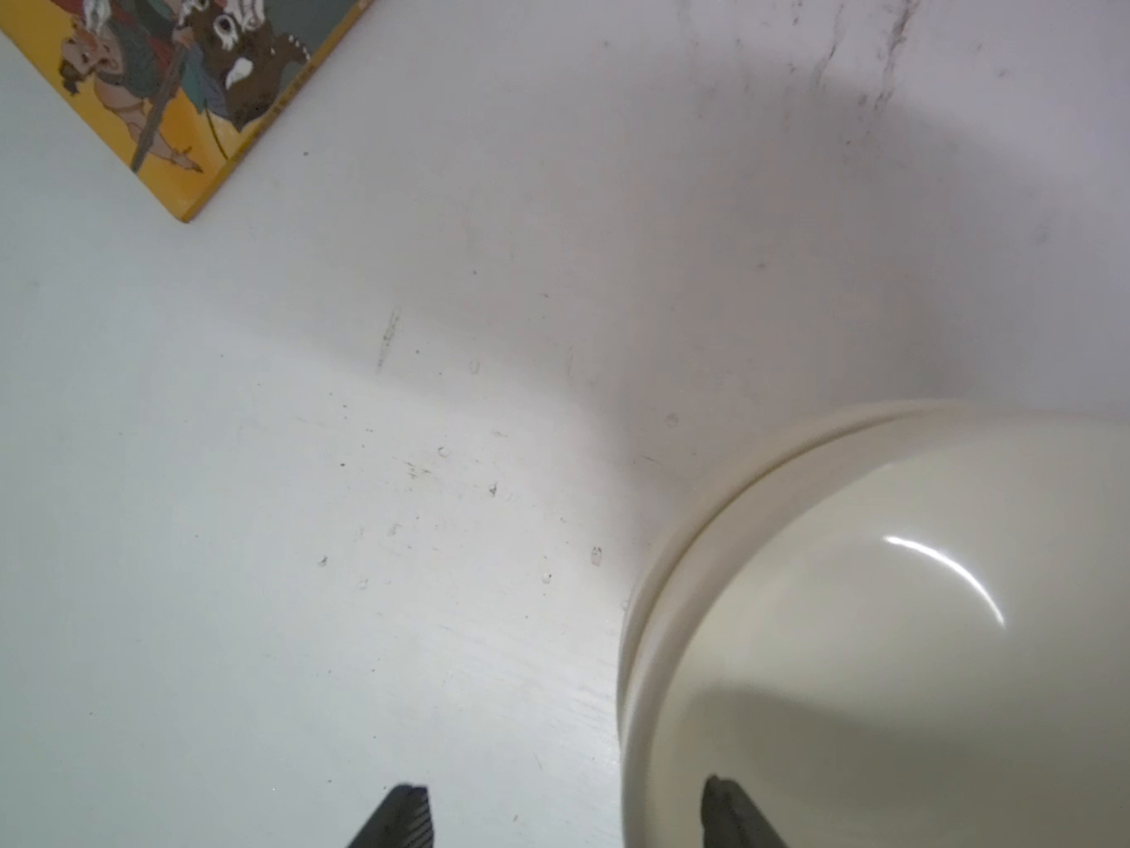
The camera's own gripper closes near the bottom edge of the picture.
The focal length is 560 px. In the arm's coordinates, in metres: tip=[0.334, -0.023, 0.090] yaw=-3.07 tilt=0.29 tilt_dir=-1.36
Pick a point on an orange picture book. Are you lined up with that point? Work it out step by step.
Orange picture book: at (175, 74)
Spot straight below the gripper: (579, 611)
Gap right in the image ≈ -0.110 m
Gap up in the image ≈ 0.145 m
Image right, in the arm's axes = (cos(yaw), sin(yaw)) = (cos(-3.07), sin(-3.07)) = (-0.997, -0.072)
Image up, in the arm's axes = (-sin(yaw), cos(yaw)) = (0.072, -0.997)
Move = gap right × image right + gap up × image up = -0.110 × (-0.997, -0.072) + 0.145 × (0.072, -0.997) = (0.120, -0.137) m
New position = tip + move = (0.334, -0.023) + (0.120, -0.137) = (0.454, -0.160) m
Distance to move = √(0.120² + (-0.137)²) = 0.182 m
Lined up (within 0.02 m)? 0.182 ≥ 0.02, so no
